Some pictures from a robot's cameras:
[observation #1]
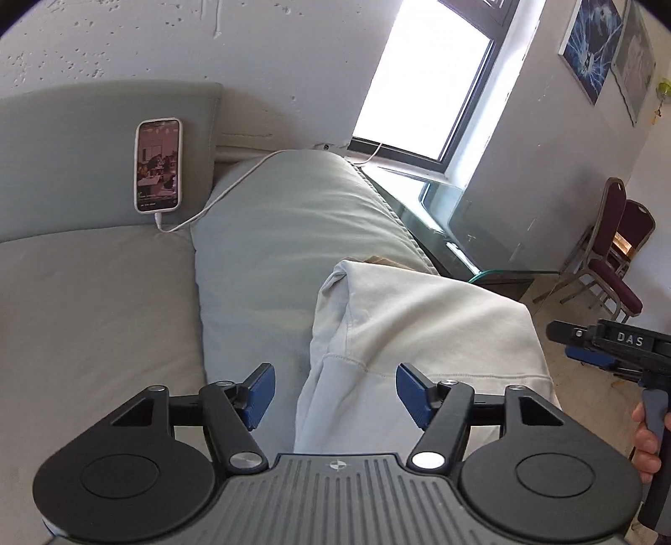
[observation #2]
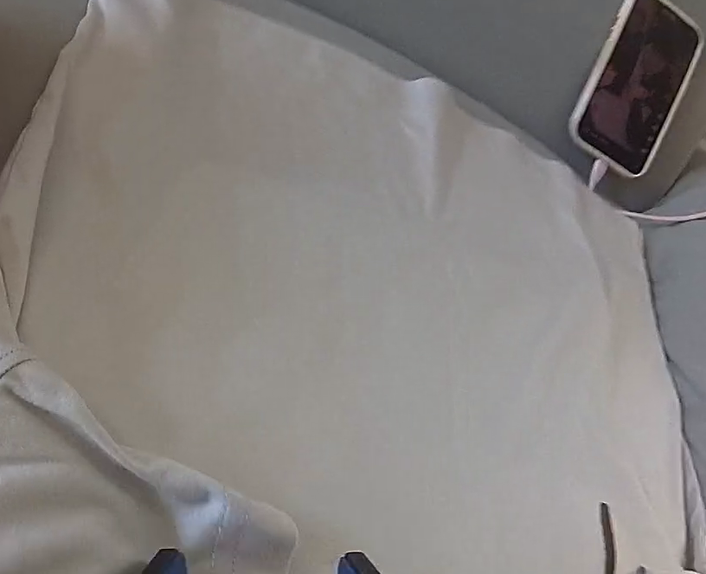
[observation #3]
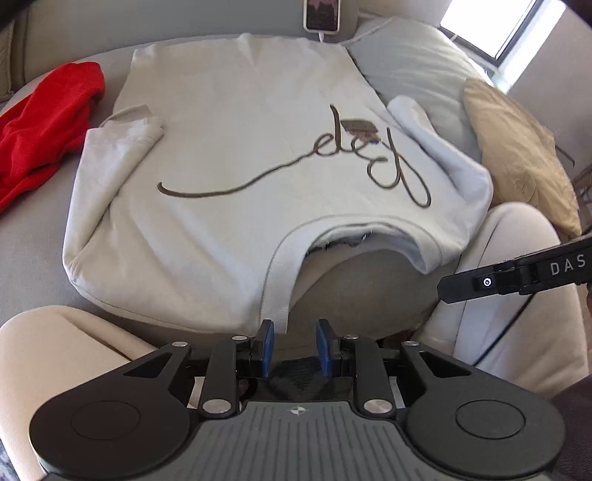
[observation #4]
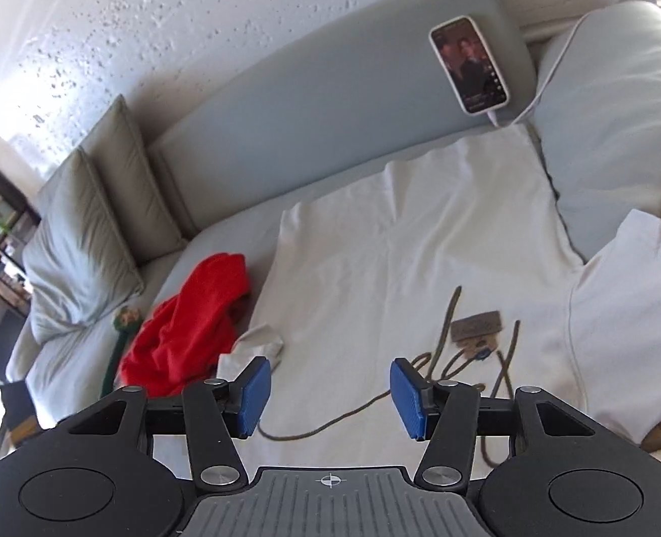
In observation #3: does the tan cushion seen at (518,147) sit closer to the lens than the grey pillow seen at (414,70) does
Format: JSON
{"result": true}

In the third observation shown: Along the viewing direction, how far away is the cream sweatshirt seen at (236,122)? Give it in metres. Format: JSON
{"result_m": 0.261}

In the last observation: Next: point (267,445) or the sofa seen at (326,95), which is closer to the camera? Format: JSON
{"result": "point (267,445)"}

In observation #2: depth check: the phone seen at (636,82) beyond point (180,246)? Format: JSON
{"result": true}

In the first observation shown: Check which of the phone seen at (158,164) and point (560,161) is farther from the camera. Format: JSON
{"result": "point (560,161)"}

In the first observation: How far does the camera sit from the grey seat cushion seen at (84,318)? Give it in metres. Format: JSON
{"result_m": 0.281}

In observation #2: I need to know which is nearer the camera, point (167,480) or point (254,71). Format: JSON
{"result": "point (167,480)"}

